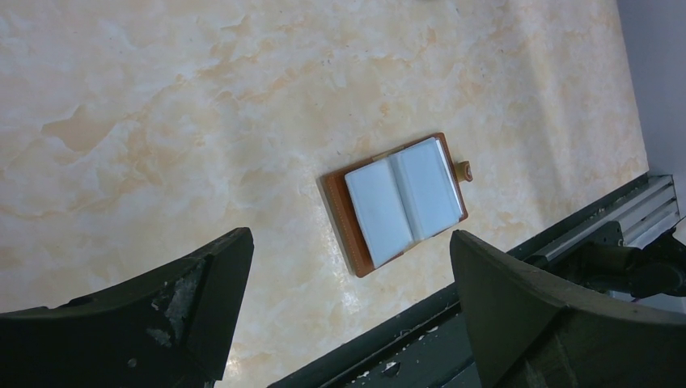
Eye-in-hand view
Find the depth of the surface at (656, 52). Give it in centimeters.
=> 59.6 cm
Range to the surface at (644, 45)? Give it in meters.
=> 0.600 m
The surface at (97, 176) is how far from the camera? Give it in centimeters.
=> 25.0 cm
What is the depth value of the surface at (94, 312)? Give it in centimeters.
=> 6.1 cm
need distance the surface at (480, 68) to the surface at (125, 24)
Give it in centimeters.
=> 37.4 cm
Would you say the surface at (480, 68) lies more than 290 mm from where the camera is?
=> yes
